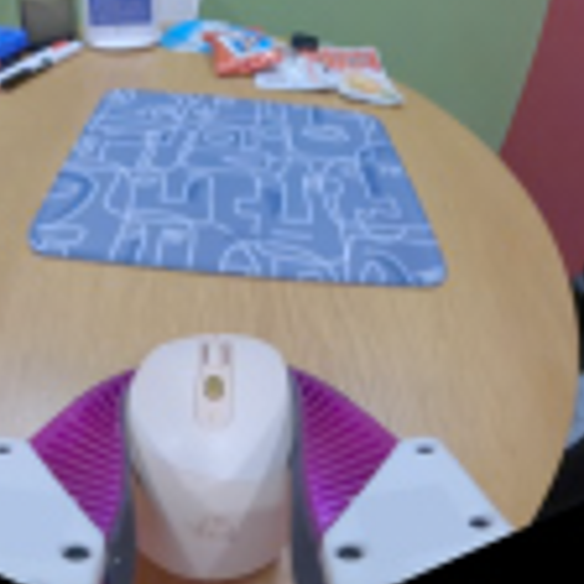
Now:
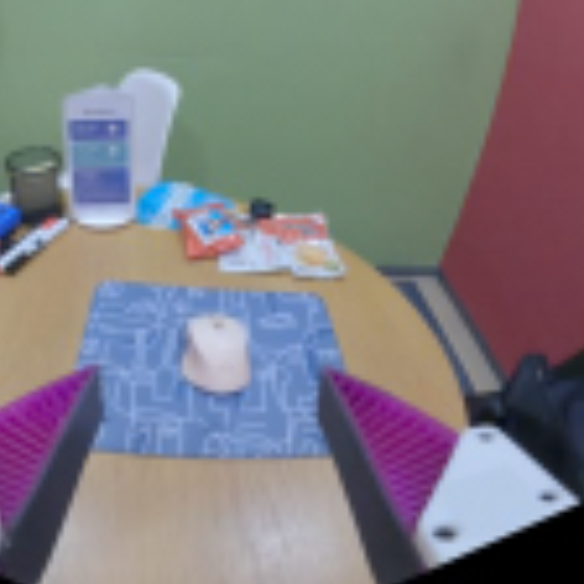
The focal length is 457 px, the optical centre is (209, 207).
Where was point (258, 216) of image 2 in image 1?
[300, 48]
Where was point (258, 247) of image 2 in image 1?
[300, 68]
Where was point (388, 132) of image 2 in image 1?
[439, 22]
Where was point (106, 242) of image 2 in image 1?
[123, 63]
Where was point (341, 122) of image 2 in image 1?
[389, 6]
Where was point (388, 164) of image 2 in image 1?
[439, 56]
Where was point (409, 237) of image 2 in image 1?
hidden
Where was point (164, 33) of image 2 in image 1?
out of view
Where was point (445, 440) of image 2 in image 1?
on the gripper
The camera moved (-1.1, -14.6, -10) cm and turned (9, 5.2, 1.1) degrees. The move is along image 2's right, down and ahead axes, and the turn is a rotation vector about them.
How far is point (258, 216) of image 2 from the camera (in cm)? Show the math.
Match in image 1: (300, 48)
Lens distortion: too large to triangulate
Depth: about 75.7 cm
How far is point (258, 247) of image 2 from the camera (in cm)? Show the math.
Match in image 1: (300, 68)
Lens distortion: too large to triangulate
Depth: about 68.3 cm
